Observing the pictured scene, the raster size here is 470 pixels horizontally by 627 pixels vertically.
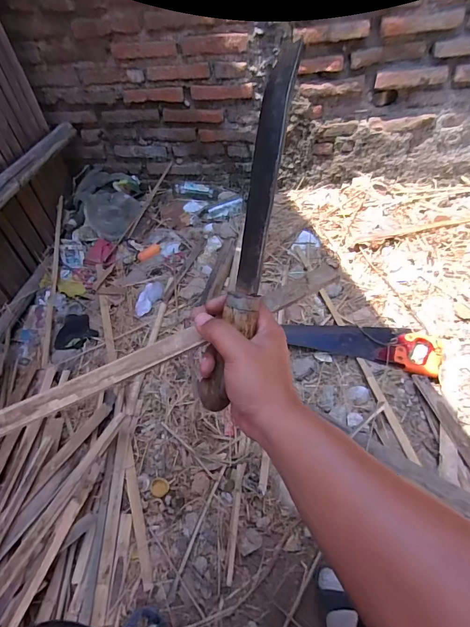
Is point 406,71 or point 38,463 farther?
point 406,71

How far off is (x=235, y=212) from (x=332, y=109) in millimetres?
457

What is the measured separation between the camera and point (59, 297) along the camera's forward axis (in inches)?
45.86

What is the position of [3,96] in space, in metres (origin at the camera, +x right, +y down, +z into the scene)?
(-0.667, -0.625, 1.089)

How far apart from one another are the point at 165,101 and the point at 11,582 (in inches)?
52.58

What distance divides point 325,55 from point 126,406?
1153 mm

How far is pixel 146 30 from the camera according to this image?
112.9 centimetres

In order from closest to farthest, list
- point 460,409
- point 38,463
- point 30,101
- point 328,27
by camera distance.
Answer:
point 38,463 < point 460,409 < point 328,27 < point 30,101

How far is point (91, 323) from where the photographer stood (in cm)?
109.0

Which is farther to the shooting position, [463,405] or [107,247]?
[107,247]

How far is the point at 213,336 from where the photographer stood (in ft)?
1.08

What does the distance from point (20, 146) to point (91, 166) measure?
0.34 m

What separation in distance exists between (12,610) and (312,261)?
1037mm

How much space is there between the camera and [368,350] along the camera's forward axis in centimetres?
90.7

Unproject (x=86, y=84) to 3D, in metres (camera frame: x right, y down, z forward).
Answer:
(-0.500, -0.769, 1.268)

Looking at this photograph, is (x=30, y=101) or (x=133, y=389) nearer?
(x=133, y=389)

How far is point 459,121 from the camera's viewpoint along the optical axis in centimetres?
124.6

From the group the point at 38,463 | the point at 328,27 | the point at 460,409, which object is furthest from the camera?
the point at 328,27

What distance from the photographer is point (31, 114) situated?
119.9 cm

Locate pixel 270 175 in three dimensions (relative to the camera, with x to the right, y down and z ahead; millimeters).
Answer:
(31, -122, 333)

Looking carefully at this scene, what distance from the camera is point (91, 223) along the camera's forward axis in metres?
1.30

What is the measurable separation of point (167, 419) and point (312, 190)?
979 mm

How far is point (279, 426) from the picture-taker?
314mm
